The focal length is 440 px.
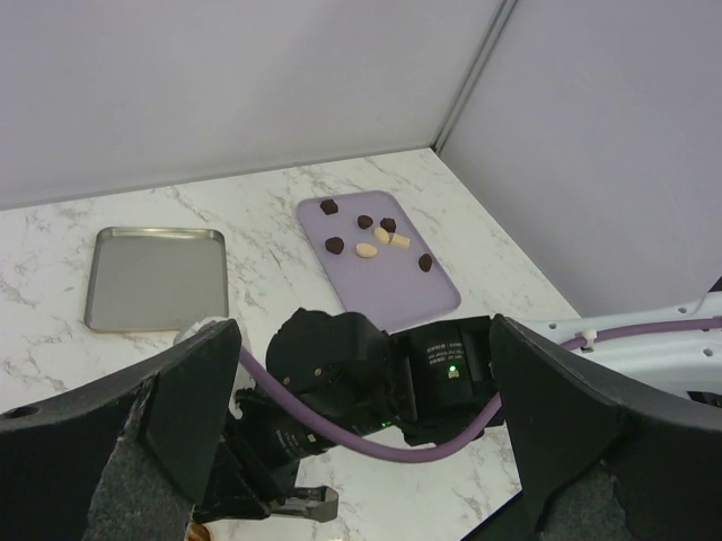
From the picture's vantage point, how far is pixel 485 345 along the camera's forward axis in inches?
12.37

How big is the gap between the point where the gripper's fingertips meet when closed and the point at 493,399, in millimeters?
175

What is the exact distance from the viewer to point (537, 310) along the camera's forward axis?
2.799ft

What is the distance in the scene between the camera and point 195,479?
4.36 inches

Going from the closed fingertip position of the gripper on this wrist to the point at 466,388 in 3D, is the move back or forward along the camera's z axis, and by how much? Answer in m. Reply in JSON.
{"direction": "forward", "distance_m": 0.143}

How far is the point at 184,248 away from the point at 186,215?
72 millimetres

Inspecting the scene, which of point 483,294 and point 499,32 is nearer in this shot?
point 483,294

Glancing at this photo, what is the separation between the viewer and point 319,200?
860mm

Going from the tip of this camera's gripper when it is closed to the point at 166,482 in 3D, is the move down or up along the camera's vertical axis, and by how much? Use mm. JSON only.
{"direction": "down", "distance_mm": 27}

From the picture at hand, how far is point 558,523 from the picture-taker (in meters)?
0.096

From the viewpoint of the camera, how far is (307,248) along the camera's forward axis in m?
0.778

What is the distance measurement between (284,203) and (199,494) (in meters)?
0.750

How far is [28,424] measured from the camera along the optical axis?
0.064 m

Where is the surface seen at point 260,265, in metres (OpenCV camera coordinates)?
(-0.176, -0.012, 0.725)

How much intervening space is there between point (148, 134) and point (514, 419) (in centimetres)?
74.5

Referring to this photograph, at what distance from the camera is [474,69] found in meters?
0.976

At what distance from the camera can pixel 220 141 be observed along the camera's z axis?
785 mm

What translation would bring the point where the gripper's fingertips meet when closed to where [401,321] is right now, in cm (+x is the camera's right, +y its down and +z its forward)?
(5.8, 6.3, 58.8)

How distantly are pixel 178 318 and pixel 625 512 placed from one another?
63.6 centimetres

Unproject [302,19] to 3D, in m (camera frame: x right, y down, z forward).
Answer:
(-0.101, -0.398, 0.687)

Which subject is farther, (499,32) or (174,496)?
(499,32)

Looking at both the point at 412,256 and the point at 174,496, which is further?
the point at 412,256

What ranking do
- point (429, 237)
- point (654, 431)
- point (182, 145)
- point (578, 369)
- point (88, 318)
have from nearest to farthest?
1. point (654, 431)
2. point (578, 369)
3. point (88, 318)
4. point (182, 145)
5. point (429, 237)

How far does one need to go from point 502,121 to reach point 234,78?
1.909ft

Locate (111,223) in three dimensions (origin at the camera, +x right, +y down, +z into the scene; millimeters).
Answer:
(-404, -78, 690)

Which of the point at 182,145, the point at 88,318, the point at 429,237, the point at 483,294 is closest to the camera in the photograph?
the point at 88,318

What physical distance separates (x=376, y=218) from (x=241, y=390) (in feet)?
1.903
